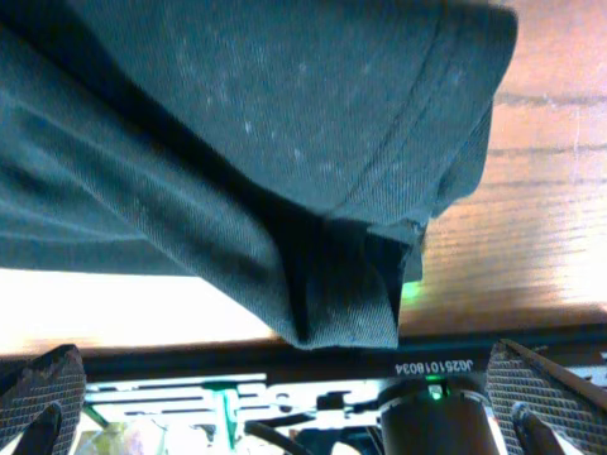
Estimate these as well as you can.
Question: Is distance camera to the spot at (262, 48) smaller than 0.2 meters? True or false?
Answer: True

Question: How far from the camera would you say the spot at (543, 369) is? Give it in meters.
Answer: 0.078 meters

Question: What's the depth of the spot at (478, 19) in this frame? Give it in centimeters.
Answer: 10.2 centimeters

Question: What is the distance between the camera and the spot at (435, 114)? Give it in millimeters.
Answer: 110 millimeters

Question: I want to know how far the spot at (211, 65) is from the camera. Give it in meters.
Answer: 0.103 meters

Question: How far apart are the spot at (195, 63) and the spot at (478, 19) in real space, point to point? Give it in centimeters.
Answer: 7.1 centimeters

